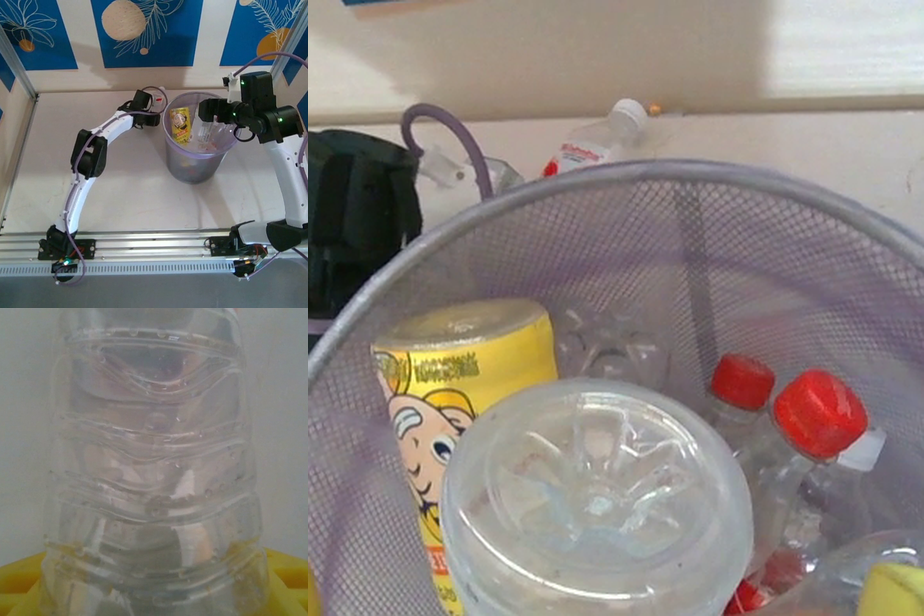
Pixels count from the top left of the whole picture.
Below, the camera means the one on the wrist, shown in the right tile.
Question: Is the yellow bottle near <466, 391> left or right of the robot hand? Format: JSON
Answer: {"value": "left"}

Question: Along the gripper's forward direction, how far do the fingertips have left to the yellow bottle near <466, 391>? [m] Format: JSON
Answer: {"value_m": 0.112}

